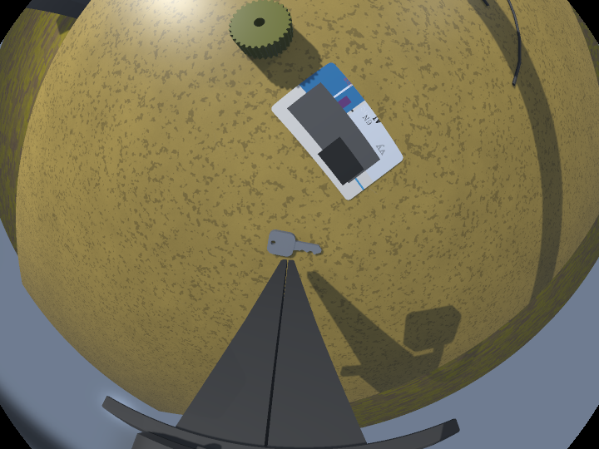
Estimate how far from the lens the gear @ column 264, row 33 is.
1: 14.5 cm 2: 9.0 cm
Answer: 2: 9.0 cm
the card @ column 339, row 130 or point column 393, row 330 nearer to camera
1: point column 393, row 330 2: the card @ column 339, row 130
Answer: 2: the card @ column 339, row 130
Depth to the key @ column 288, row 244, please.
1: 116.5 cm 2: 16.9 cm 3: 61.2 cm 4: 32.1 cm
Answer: 2: 16.9 cm
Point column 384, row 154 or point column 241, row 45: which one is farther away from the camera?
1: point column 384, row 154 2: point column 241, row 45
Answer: 1: point column 384, row 154
